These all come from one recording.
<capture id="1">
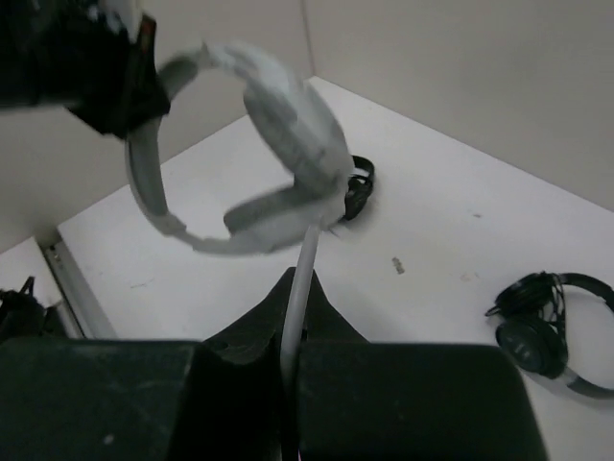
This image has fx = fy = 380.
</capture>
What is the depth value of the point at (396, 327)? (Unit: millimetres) 521
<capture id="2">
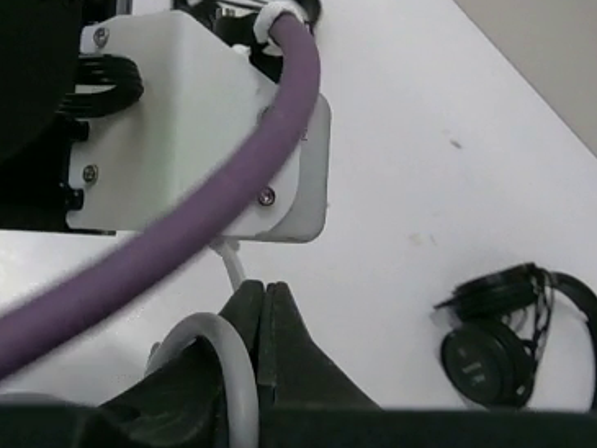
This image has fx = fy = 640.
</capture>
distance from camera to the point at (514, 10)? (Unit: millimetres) 701
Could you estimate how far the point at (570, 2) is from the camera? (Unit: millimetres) 647
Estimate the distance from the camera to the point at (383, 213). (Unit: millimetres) 600
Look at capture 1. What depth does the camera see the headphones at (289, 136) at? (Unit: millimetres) 289
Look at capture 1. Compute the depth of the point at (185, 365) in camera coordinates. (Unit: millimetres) 32
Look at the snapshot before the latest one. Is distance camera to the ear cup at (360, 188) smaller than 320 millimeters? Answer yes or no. no
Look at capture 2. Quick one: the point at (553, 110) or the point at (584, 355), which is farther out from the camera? point at (553, 110)
